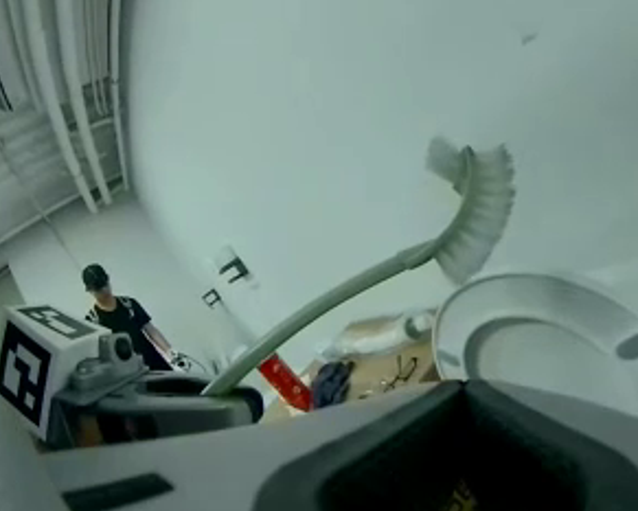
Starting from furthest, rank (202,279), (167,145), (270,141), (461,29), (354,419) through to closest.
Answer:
(202,279), (167,145), (270,141), (461,29), (354,419)

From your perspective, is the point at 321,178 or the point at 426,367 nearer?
the point at 426,367

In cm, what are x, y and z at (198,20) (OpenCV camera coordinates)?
(-44.4, -70.6, 97.7)

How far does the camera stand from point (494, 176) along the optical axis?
0.651ft

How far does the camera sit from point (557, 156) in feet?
1.20

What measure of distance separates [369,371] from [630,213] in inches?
25.11

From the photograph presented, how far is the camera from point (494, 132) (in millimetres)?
430

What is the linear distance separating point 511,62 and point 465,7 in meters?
0.11

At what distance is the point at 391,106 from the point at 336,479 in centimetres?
60.1

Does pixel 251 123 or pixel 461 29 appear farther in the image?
pixel 251 123

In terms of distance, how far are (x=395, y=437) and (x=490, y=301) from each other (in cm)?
30.9

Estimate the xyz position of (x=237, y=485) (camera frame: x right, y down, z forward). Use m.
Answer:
(-0.019, 0.045, 0.065)

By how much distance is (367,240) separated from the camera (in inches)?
32.96

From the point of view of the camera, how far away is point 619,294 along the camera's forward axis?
8.36 inches

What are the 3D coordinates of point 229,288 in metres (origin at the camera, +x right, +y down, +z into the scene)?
(-0.572, 0.208, 2.275)

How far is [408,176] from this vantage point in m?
0.62

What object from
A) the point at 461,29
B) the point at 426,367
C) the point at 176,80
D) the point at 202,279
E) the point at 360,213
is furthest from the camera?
the point at 202,279

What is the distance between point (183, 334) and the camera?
10.982 feet

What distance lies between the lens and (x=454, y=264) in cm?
20.3

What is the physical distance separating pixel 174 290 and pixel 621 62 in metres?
3.66

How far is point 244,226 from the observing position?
4.756ft

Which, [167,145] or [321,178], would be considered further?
[167,145]

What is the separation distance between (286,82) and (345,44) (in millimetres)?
232
